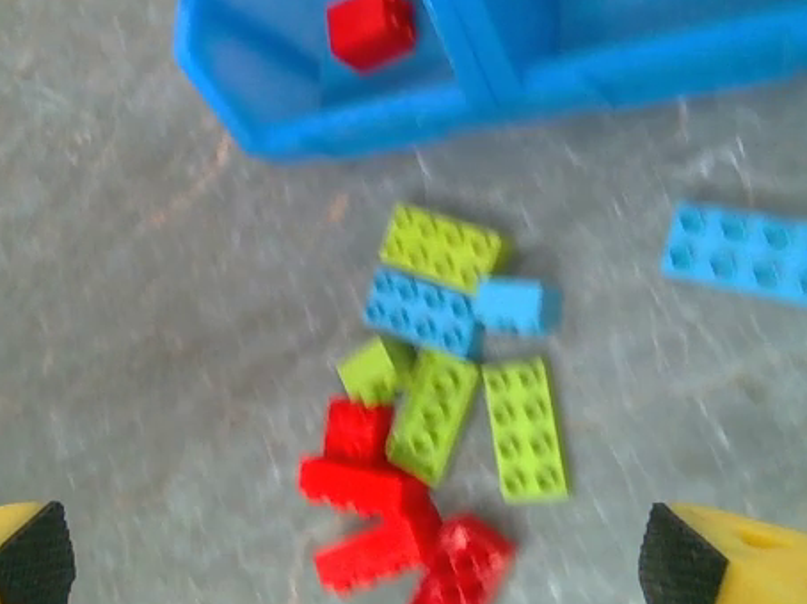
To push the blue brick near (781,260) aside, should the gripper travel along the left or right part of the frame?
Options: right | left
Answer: right
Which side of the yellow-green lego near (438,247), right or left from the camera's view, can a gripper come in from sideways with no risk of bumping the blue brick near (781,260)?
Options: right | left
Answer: left
